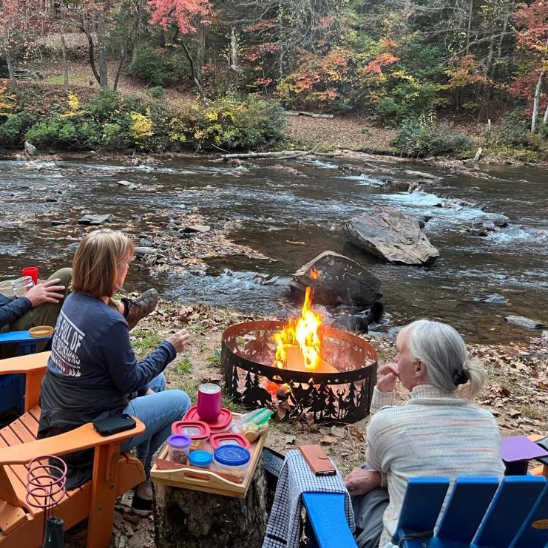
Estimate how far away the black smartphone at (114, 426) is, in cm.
235.9
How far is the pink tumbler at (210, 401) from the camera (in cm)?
264.6
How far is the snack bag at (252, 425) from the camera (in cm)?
263.7
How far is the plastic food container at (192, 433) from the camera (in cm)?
254.9
